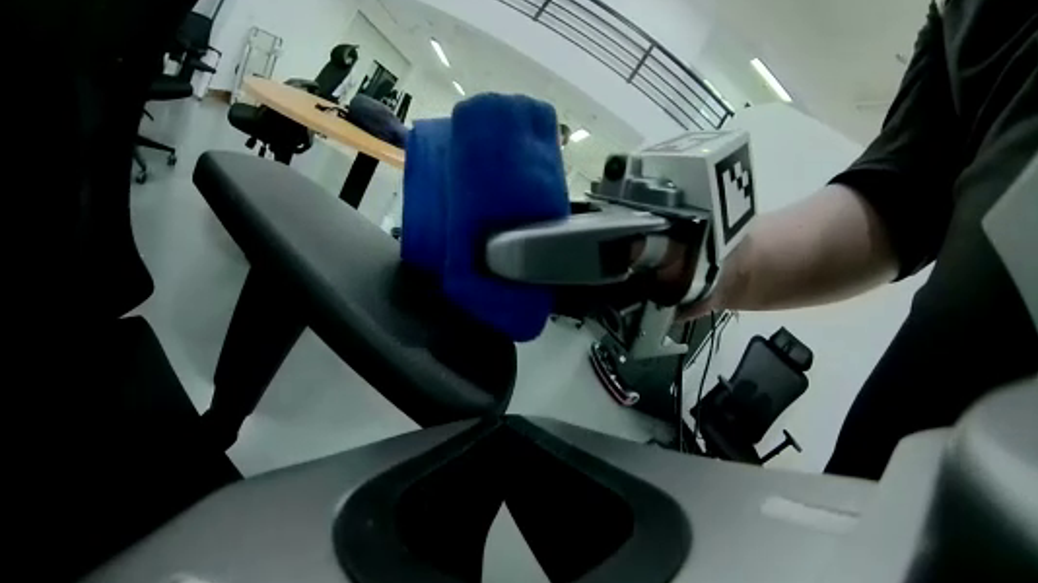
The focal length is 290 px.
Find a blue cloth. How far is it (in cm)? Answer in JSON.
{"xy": [483, 173], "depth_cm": 12.9}
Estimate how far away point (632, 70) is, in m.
3.287
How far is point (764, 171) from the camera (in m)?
2.549
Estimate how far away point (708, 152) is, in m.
0.139
